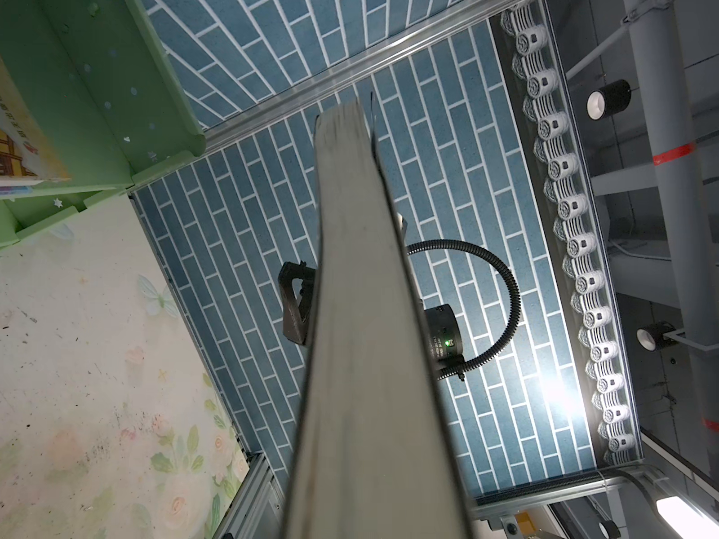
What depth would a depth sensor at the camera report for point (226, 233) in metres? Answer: Approx. 0.733 meters.
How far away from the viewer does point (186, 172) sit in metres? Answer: Approx. 0.723 meters.
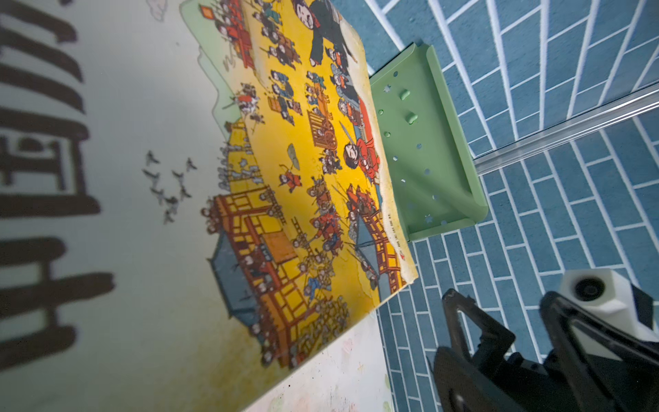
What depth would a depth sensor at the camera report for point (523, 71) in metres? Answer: Approx. 0.329 meters.
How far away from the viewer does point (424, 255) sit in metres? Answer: Approx. 0.671 meters.
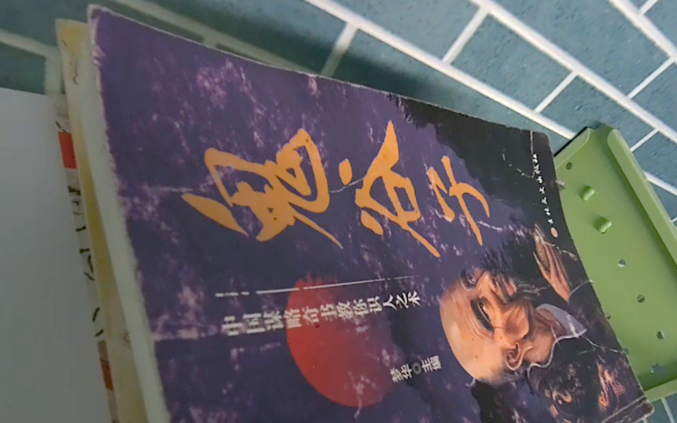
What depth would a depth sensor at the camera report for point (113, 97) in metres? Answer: Approx. 0.130 meters.
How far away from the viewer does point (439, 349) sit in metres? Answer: Approx. 0.148 meters.
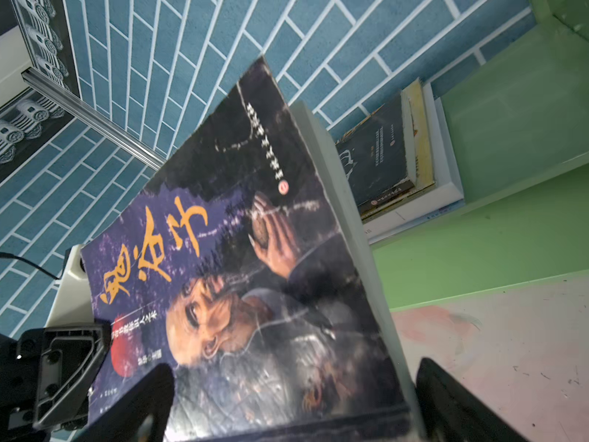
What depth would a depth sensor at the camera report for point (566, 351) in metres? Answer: Approx. 0.333 meters.
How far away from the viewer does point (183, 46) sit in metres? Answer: Approx. 0.443 meters.
